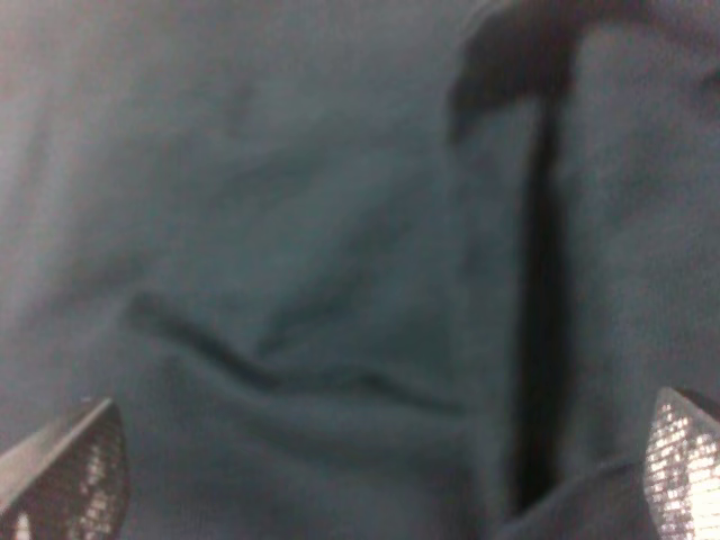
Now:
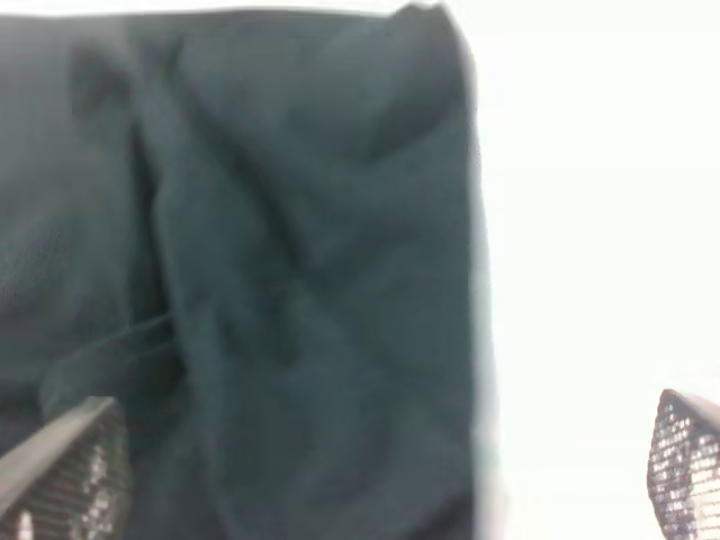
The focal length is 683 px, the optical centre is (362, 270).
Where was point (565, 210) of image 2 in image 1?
out of view
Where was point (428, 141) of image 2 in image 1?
out of view
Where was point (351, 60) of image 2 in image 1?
out of view
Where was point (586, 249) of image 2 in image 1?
out of view
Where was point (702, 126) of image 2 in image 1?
out of view
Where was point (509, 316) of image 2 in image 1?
out of view
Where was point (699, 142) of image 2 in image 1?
out of view
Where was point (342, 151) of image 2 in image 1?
out of view
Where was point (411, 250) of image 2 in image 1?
out of view
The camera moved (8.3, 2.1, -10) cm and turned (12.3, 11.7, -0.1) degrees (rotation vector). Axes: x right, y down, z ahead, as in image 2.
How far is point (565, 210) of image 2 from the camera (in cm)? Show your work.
Same point in image 1: out of view, so can't triangulate
Depth: about 27.6 cm
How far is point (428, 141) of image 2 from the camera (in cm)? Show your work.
Same point in image 1: out of view, so can't triangulate
Depth: about 29.8 cm
